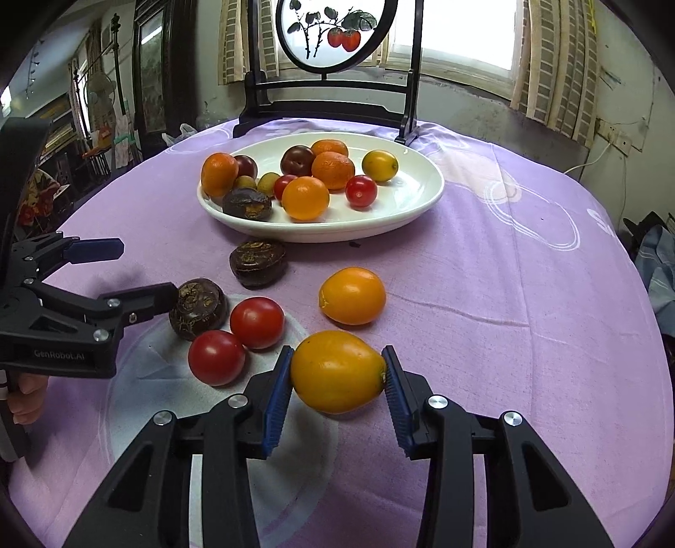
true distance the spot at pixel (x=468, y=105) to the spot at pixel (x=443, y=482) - 111 cm
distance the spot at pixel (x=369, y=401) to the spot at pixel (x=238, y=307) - 9 cm
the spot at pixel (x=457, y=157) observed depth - 35 cm
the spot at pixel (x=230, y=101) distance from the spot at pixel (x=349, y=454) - 161 cm
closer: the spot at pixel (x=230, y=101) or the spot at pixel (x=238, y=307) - The spot at pixel (x=238, y=307)
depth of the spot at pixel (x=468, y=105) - 72 cm
